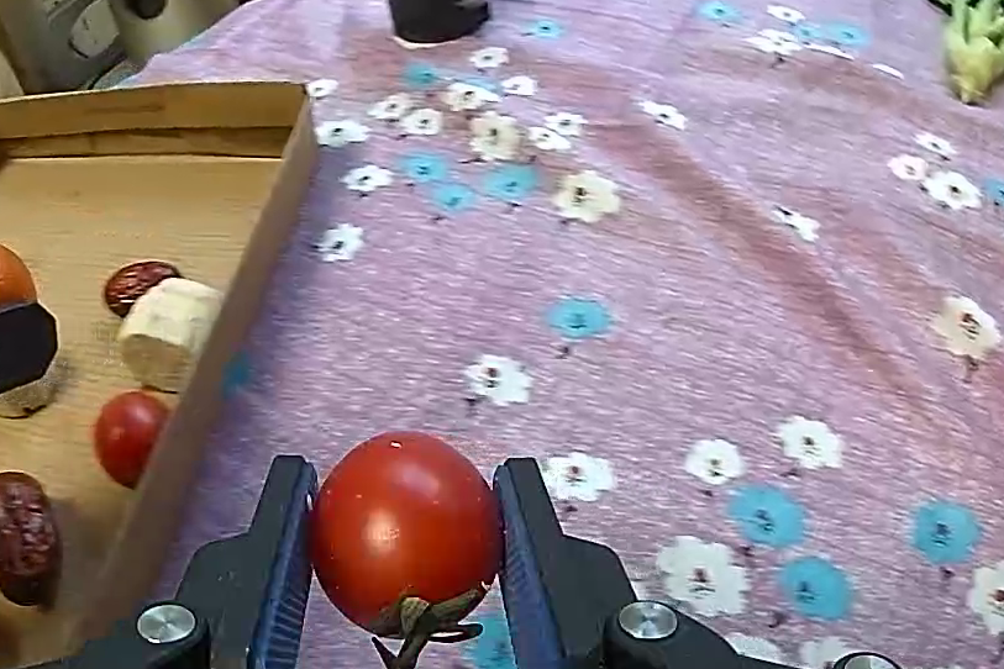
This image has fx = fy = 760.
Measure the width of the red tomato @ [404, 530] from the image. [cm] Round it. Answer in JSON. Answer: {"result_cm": 3}
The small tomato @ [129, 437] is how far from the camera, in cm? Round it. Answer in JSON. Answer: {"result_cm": 22}
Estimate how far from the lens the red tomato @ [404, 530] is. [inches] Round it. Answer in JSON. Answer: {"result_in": 4}
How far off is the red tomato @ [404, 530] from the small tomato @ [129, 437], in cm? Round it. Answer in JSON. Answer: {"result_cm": 15}
